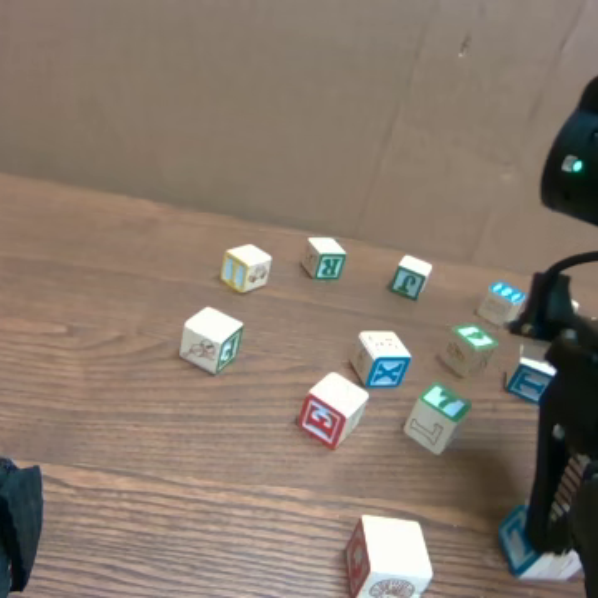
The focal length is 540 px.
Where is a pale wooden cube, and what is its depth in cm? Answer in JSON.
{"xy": [246, 259], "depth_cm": 46.1}
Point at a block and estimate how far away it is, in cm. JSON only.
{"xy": [387, 557], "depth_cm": 24.7}
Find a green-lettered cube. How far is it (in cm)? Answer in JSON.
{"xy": [324, 256], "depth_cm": 51.3}
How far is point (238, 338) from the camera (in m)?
0.381
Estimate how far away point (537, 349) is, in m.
0.482
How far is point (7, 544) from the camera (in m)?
0.077
